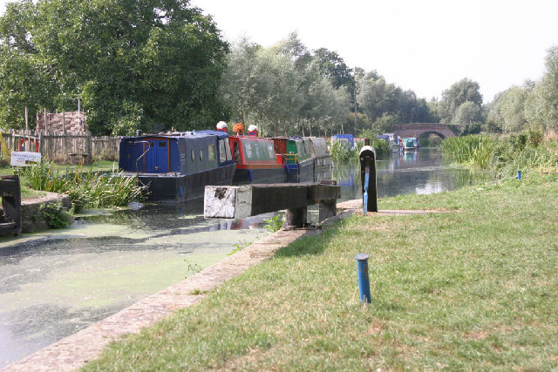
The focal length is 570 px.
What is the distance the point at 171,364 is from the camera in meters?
3.21

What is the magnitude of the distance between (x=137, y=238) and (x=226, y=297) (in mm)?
6667

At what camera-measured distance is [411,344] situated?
3439mm

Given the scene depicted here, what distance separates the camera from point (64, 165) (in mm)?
22047

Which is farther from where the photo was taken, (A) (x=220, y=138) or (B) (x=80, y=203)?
(A) (x=220, y=138)

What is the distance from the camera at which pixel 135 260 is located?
28.1 ft

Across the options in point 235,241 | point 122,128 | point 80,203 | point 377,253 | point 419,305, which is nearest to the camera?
point 419,305

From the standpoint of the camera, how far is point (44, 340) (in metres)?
4.88

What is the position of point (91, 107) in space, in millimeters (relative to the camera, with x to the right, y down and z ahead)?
(-8651, -3630, 26562)

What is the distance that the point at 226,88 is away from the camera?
4088 centimetres

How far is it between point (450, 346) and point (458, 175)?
80.6 ft

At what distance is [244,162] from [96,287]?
17.2 m

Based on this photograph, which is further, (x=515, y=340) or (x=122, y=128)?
(x=122, y=128)

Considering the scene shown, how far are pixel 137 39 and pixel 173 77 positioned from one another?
2881 mm

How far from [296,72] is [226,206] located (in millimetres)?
47297

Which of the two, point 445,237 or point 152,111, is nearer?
point 445,237

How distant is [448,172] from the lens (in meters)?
29.4

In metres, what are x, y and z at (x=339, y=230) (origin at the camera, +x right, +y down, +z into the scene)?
(0.81, 0.60, 7.71)

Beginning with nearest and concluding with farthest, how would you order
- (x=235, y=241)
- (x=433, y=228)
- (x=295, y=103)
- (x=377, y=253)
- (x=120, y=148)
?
(x=377, y=253) < (x=433, y=228) < (x=235, y=241) < (x=120, y=148) < (x=295, y=103)

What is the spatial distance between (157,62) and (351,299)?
23.7m

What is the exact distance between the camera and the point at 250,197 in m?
6.32

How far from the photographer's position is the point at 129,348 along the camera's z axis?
11.6 feet

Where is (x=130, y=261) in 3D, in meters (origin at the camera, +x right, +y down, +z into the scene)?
(-2.18, 1.11, 8.43)
